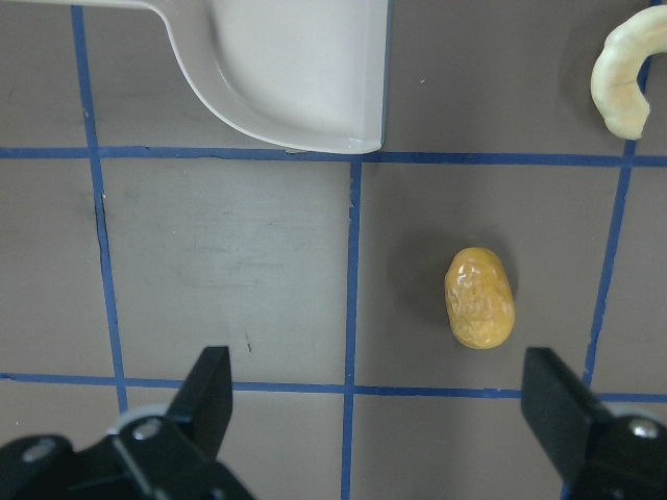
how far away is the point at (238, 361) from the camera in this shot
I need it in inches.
Maybe 18.9 inches.

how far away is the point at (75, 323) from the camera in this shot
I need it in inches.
Maybe 18.7 inches.

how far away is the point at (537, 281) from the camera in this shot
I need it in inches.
Maybe 17.9 inches.

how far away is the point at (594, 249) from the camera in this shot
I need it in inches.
Maybe 17.6 inches.

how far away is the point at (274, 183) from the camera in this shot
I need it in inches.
Maybe 17.5 inches.

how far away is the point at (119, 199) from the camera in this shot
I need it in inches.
Maybe 17.8 inches.

